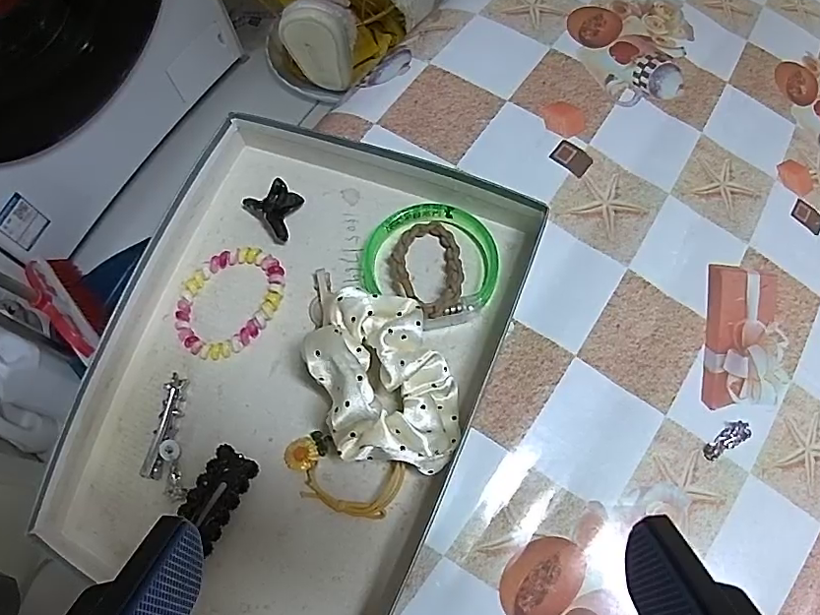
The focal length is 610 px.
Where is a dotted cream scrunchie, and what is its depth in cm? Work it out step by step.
Location: (358, 325)
Edge pixels: (350, 287), (412, 464)
Size in the image = √((412 − 350)² + (464 − 287)²) = 188 px
Physical size ≈ 9.4 cm
Distance from the camera = focal length × physical size / size in the image = 610 × 9.4 / 188 = 30.5 cm
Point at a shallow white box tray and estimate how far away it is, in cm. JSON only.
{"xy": [304, 583], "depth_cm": 31.2}
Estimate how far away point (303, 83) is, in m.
1.077
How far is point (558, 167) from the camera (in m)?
0.373
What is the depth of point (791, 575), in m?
0.295
